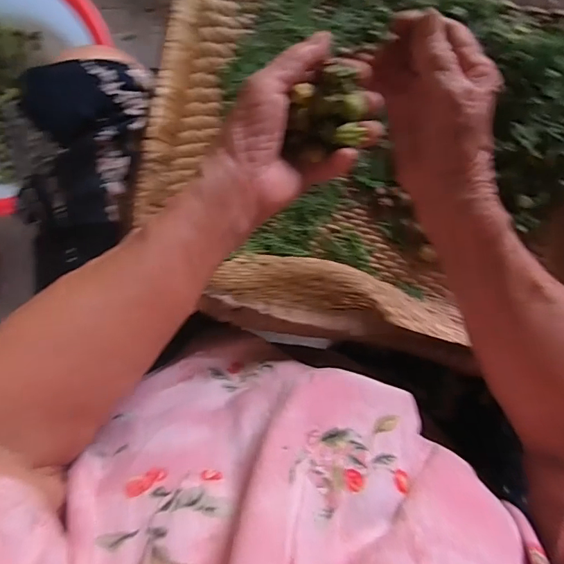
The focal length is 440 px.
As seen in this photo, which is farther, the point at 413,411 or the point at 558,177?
the point at 558,177

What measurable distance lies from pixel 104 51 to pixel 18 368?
0.22 metres

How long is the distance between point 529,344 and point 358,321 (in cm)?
10.9

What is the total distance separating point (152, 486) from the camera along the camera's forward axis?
24.0 cm

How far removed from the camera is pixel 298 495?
0.784ft

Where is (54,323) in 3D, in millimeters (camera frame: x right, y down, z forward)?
(-114, 20, 215)

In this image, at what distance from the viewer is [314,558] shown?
0.23 m

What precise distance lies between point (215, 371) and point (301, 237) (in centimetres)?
16.2

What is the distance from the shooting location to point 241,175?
0.26 m

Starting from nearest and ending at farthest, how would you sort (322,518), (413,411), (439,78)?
(322,518), (439,78), (413,411)

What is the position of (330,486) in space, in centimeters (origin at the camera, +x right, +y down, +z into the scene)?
(2.4, 10.8, 25.7)

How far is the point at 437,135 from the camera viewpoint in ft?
0.96

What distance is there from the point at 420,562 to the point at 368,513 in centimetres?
3.7

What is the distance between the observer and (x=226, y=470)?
258 millimetres

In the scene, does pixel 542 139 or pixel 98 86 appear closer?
pixel 98 86

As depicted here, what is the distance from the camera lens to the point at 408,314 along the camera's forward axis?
1.357ft

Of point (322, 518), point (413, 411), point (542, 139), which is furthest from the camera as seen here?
point (542, 139)

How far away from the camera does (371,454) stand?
28.0cm

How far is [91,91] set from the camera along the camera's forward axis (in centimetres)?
27.1

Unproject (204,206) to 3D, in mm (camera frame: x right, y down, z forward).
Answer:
(-46, -45, 255)

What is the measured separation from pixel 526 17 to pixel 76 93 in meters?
0.44

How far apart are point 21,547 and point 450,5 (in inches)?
20.51

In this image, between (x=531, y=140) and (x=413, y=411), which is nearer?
(x=413, y=411)
